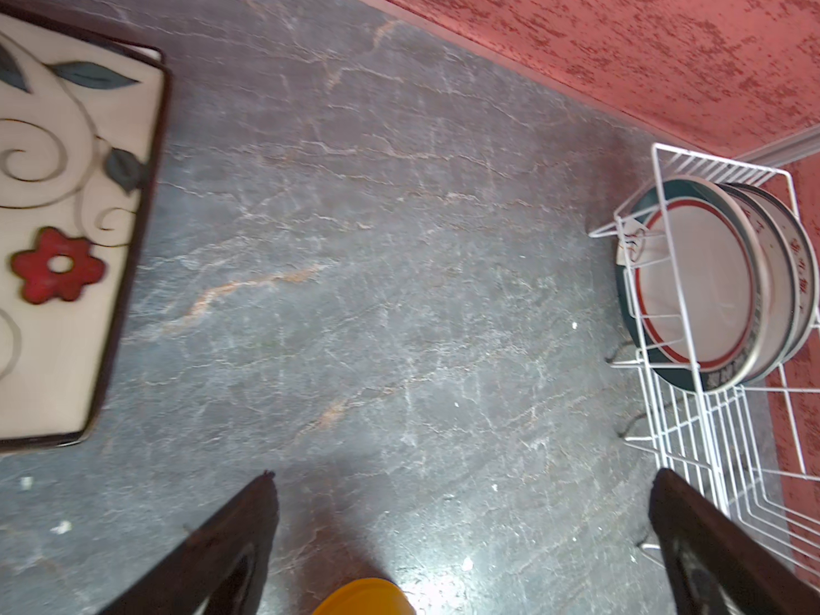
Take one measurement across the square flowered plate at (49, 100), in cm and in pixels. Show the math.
True size ≈ 22.1 cm
Opposite edges: (51, 20), (51, 445)
Apparent size = 445 − 20 = 425 px
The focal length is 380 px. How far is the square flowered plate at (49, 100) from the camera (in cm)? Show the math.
Depth = focal length × true size ÷ apparent size = 380 × 22.1 ÷ 425 = 19.8 cm
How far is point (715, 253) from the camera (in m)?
0.34
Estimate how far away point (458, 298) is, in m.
0.35
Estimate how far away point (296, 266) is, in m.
0.29
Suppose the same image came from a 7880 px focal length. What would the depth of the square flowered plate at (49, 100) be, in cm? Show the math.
Depth = focal length × true size ÷ apparent size = 7880 × 22.1 ÷ 425 = 409.8 cm
